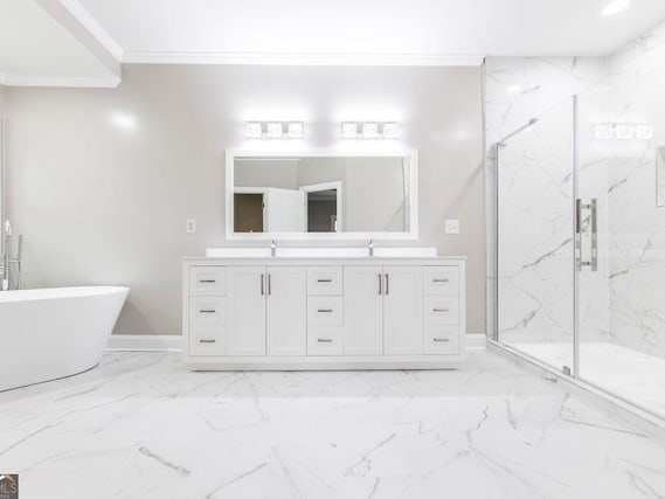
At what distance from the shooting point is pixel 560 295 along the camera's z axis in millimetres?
2663

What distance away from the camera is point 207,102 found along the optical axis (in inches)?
123

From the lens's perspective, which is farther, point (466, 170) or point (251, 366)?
point (466, 170)

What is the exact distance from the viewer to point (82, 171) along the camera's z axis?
307 cm

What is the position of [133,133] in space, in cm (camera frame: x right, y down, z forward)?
(-162, -94, 309)

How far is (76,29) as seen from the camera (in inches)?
97.8

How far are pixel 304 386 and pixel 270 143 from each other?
6.32 feet

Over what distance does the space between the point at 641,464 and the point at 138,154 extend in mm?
3546

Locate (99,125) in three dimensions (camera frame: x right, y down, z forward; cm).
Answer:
(-190, -101, 308)

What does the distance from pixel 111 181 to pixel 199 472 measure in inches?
99.7

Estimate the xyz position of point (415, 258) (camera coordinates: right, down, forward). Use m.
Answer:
(0.56, 0.06, 2.64)

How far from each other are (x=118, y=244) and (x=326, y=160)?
72.1 inches

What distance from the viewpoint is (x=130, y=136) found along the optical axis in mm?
3089

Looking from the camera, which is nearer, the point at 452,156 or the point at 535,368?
the point at 535,368

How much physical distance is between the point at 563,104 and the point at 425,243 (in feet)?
4.35

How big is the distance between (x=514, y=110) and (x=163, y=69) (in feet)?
9.58

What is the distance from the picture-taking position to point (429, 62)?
3.21m

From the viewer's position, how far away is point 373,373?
2.59 m

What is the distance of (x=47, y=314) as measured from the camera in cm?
223

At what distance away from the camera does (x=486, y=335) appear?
3243 millimetres

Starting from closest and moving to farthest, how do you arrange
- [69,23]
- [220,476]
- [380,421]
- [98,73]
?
[220,476], [380,421], [69,23], [98,73]

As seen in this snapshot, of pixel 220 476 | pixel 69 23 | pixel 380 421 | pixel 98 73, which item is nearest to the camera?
pixel 220 476

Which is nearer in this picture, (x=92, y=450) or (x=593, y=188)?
(x=92, y=450)
